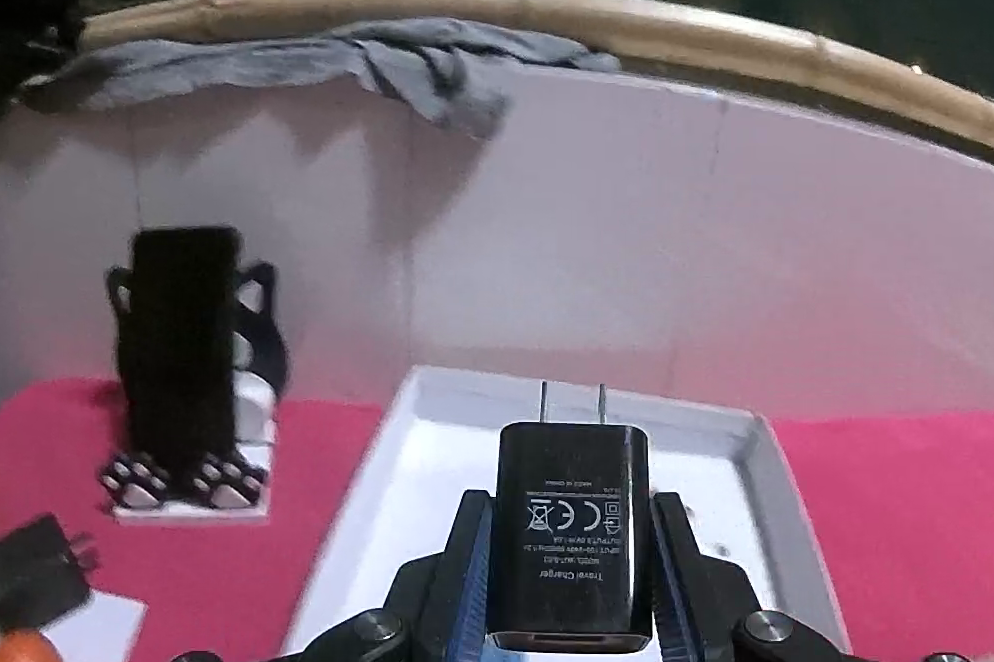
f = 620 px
Looking at the black travel charger, how wide is it? Answer in centimeters.
2.8 cm
Report the depth value at the black travel charger. Answer in centimeters.
10.8 cm
